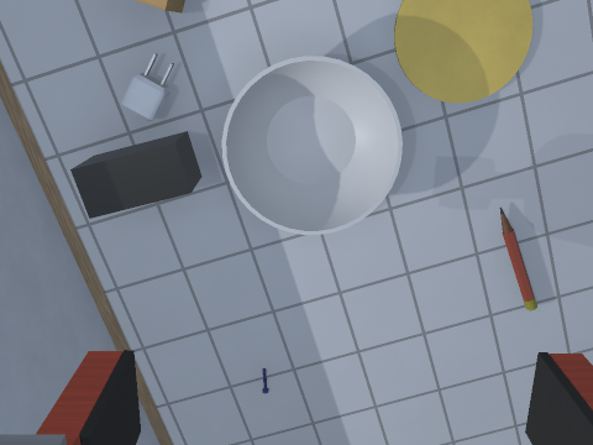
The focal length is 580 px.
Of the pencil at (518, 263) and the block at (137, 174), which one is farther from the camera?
pencil
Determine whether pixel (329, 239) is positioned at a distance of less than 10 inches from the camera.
no
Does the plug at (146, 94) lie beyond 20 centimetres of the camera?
yes
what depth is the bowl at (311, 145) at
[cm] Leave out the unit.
43.4
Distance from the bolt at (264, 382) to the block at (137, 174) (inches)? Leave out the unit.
8.3
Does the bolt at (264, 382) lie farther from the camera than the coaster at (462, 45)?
yes
